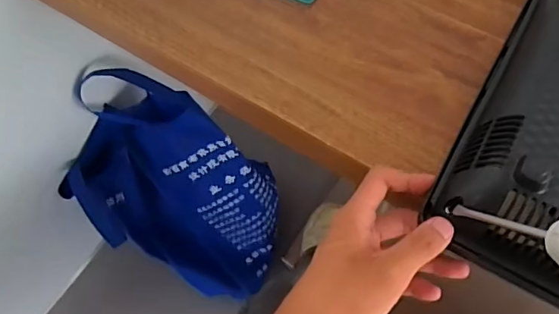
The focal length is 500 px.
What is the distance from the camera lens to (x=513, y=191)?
311mm

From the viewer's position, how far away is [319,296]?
0.996 feet

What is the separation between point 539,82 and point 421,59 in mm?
104

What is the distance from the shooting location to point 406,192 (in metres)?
0.35

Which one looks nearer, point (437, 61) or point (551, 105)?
point (551, 105)

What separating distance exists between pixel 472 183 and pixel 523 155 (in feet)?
0.12

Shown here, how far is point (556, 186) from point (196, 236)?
75.1 centimetres

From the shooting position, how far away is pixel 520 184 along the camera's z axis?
0.31 meters

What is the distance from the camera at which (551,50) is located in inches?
14.61

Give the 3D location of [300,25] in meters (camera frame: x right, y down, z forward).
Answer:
(0.019, -0.119, 0.455)

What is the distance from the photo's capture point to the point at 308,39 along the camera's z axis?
1.465ft

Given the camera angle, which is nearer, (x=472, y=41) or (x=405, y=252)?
(x=405, y=252)

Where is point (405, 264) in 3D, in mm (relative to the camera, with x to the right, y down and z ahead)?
(78, 67, 313)

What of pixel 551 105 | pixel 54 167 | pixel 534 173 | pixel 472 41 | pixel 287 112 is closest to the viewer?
pixel 534 173

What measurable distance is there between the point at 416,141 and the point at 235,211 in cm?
59.2

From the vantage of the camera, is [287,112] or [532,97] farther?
[287,112]

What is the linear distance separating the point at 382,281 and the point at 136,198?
68.1 centimetres

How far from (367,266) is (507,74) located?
0.20m

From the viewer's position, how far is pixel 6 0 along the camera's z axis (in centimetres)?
69.2

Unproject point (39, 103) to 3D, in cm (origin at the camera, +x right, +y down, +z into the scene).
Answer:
(-35.9, -8.0, 75.1)

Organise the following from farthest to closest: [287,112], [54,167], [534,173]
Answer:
[54,167], [287,112], [534,173]

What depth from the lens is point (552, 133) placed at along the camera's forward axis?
1.082 feet

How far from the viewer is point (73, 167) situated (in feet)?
2.66
